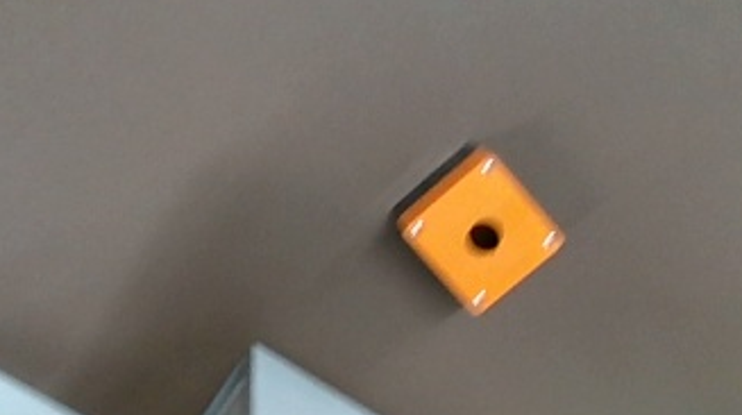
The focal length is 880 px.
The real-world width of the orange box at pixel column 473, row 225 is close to 8 centimetres.
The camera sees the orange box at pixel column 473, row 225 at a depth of 56 centimetres.
